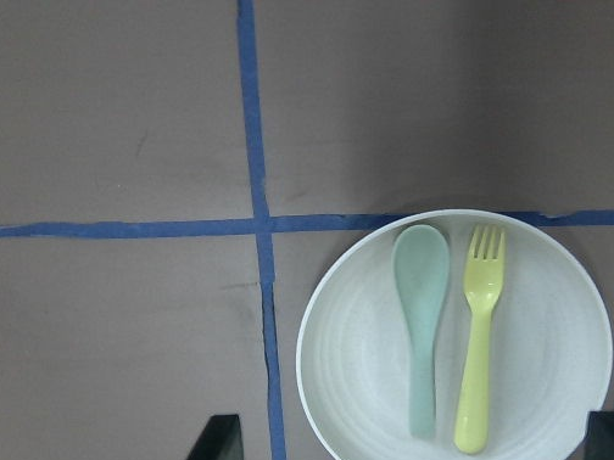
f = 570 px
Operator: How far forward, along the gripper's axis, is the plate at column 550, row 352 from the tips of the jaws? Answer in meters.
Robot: 0.224 m from the fingertips.
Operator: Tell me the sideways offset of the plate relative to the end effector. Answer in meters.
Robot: My estimate is 0.104 m right.
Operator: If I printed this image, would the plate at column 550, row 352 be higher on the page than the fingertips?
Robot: Yes.
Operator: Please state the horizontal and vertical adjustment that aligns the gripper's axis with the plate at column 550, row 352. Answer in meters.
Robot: It's 0.104 m right and 0.050 m down in the gripper's frame.
